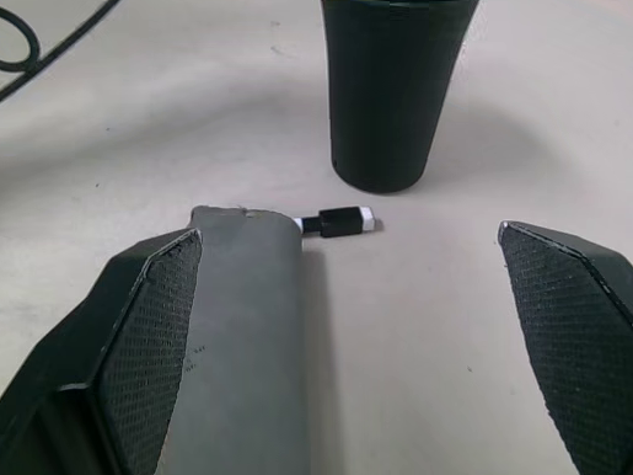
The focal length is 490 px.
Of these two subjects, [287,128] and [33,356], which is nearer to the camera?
[33,356]

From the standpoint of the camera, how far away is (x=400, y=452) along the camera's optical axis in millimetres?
173

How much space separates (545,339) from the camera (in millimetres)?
87

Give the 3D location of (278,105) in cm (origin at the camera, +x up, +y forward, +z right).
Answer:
(8.8, 31.9, -2.5)

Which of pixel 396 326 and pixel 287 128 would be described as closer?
pixel 396 326

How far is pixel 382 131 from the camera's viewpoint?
9.31 inches

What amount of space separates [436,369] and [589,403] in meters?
0.12

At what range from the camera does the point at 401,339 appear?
0.20 meters

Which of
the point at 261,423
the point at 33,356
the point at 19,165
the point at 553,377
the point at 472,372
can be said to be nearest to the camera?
the point at 33,356

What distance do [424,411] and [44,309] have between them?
162 mm

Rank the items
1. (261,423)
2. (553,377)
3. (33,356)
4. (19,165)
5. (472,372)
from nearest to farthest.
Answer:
(33,356) → (553,377) → (261,423) → (472,372) → (19,165)

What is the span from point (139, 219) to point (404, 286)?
13.5 cm

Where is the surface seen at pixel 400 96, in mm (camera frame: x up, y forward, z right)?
(65, 222, 39)

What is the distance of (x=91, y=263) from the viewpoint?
0.22 m

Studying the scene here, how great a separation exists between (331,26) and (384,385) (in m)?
0.16

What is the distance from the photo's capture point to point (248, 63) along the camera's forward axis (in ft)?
1.17

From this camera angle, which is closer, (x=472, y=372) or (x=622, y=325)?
(x=622, y=325)

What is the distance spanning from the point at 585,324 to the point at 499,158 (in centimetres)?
23.5

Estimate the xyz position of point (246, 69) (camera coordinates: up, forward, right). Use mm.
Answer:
(123, 349, -51)

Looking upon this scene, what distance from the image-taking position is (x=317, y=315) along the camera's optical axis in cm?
21.2

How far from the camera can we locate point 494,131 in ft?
1.01

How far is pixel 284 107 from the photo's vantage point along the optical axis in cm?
31.7

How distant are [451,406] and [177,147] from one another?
20.3 cm
